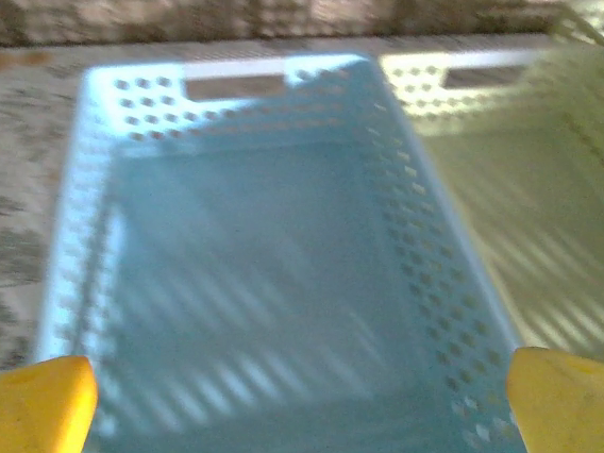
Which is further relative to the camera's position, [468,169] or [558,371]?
[468,169]

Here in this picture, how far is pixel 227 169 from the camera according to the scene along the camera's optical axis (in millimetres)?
342

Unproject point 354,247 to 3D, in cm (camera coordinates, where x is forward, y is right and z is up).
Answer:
(30.8, 3.9, -1.5)

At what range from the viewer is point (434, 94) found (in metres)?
0.364

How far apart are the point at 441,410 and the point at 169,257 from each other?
20.0 centimetres

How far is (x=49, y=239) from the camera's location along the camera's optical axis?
0.292 meters

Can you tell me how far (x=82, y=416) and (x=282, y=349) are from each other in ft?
0.583

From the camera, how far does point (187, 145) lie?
0.346 meters

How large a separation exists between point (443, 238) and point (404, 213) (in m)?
0.044

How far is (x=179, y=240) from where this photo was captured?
0.978 feet

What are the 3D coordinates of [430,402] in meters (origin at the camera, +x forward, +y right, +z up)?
(0.248, 0.076, -0.105)

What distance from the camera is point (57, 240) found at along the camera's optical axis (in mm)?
197

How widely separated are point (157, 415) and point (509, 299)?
0.244 m

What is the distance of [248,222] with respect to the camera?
313 millimetres

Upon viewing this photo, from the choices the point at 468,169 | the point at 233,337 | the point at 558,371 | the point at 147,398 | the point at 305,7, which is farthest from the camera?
the point at 305,7

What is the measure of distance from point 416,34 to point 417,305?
38.6cm

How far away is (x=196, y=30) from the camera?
17.93 inches

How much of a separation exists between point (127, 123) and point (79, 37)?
19.9cm

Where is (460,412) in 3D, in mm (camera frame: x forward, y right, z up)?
(231, 88, -103)

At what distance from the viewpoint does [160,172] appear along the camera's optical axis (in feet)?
1.091

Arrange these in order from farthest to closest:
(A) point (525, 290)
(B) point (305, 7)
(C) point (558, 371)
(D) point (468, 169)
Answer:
(B) point (305, 7) → (D) point (468, 169) → (A) point (525, 290) → (C) point (558, 371)

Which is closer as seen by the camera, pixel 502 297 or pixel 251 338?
pixel 502 297

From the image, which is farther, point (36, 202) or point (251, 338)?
point (36, 202)
